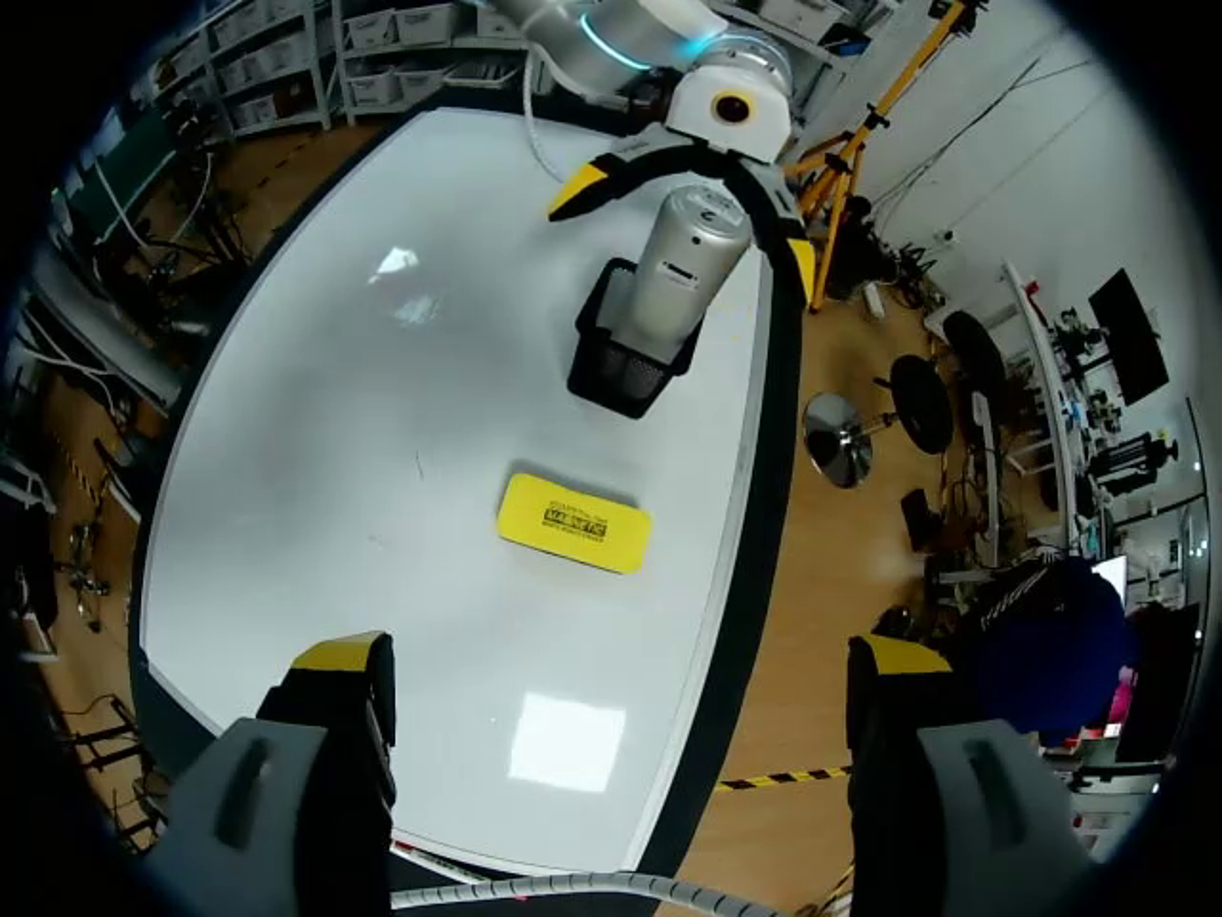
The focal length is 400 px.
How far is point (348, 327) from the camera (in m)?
0.304
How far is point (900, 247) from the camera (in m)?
1.893
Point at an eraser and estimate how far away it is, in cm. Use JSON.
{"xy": [575, 522], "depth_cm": 28.7}
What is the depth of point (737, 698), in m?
0.312
